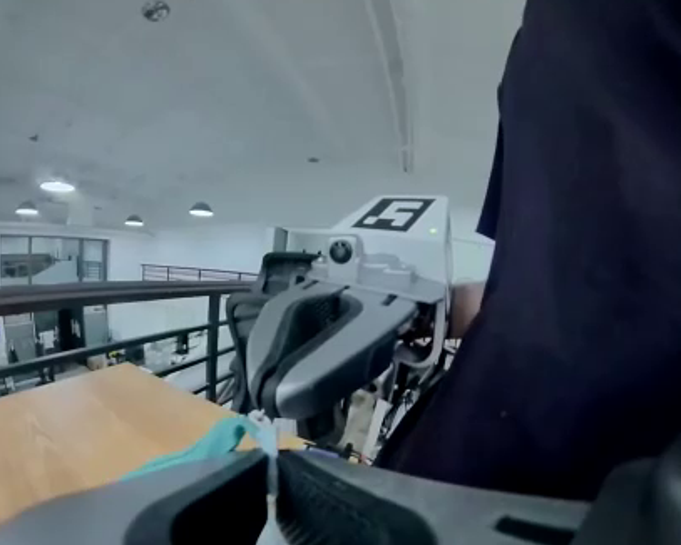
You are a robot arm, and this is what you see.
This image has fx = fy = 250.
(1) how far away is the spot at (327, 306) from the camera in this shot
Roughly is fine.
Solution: Approx. 17 cm.
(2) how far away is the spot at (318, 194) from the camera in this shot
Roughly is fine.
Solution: Approx. 550 cm.
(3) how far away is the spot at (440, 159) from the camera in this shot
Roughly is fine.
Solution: Approx. 459 cm.
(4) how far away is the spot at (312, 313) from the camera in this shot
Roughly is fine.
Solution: Approx. 17 cm.
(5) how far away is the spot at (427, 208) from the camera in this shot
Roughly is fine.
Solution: Approx. 20 cm.
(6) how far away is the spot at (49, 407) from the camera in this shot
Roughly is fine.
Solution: Approx. 26 cm.
